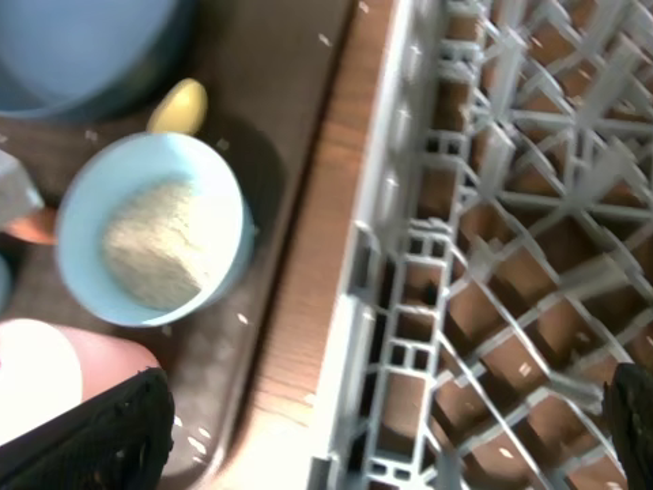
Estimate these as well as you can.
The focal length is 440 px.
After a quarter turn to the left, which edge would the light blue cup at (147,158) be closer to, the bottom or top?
bottom
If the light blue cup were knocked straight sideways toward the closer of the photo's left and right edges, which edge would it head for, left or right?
left
